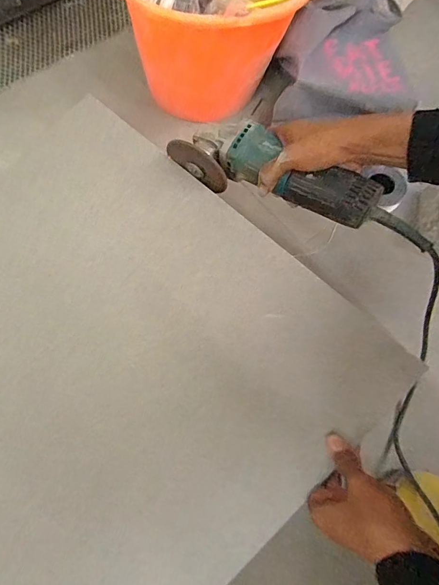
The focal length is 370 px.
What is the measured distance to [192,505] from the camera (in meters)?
0.41

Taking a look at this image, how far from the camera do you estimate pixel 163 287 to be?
0.48 m

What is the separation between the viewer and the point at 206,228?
0.50m

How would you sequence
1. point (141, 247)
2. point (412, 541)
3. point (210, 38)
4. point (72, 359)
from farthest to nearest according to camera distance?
point (210, 38) → point (141, 247) → point (72, 359) → point (412, 541)

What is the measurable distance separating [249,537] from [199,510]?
0.06 metres

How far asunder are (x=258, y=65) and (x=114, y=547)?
28.74 inches

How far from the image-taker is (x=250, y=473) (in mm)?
422

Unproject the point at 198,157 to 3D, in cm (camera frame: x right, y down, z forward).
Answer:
(-3.6, -17.4, 49.4)

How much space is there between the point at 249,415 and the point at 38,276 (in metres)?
0.33

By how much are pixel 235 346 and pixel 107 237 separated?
0.744 feet

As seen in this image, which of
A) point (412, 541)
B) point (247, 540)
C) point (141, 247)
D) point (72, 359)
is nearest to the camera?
point (412, 541)

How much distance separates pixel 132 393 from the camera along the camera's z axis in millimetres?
441

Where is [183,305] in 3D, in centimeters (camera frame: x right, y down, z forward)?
(-5.3, 1.9, 47.2)

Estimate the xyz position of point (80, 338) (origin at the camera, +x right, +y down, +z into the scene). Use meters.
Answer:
(-0.183, 0.061, 0.452)

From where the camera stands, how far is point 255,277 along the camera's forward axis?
0.48m

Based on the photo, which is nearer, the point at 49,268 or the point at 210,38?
the point at 49,268

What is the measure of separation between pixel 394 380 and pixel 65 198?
1.580 ft

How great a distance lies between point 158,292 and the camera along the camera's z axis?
47.8 cm

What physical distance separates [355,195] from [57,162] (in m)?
0.41

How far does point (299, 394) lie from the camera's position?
44.7 centimetres

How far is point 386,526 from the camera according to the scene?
1.097 ft

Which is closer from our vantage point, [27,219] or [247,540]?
[247,540]

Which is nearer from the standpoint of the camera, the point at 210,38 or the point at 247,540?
the point at 247,540
